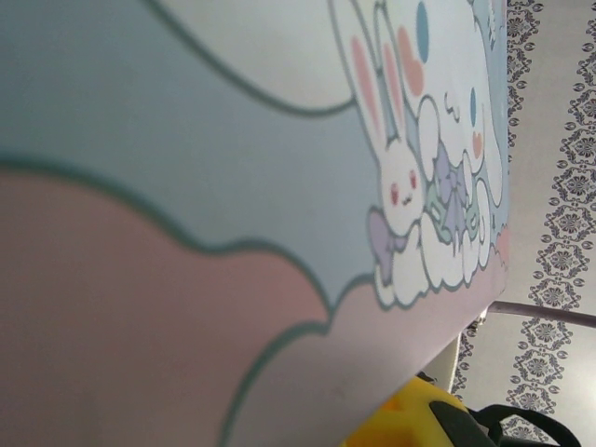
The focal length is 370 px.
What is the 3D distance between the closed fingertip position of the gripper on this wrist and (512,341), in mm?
641

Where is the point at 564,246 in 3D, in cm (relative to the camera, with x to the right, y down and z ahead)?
(43.0, 3.1, 57.1)

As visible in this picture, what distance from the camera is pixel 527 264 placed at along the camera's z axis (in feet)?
1.933

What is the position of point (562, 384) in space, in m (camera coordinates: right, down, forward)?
(0.431, 0.251, 0.576)

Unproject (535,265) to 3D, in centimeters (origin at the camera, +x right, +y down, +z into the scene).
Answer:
(39.3, 6.3, 58.6)

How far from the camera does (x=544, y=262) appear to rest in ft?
1.906

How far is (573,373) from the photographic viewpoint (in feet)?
1.873

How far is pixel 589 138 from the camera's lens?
0.557m

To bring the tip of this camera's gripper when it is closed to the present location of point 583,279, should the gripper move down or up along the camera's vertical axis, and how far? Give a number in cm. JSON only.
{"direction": "down", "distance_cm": 4.9}

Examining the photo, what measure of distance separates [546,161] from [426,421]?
0.659m

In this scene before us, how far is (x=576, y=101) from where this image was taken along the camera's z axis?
22.10 inches

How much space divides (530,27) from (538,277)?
0.400 metres

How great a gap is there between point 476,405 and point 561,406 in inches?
4.83

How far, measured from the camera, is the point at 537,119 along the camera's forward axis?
0.579m

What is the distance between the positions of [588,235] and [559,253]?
0.157ft

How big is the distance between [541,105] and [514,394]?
1.547 feet

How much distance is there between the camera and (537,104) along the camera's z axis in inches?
22.78

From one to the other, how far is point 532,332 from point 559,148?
298 mm

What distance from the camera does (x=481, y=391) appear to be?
24.21 inches

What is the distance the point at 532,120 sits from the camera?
1.908ft

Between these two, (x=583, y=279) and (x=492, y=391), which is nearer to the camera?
(x=583, y=279)

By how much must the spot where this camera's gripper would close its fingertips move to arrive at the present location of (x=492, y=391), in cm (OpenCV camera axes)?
(33.6, 24.3, 51.6)
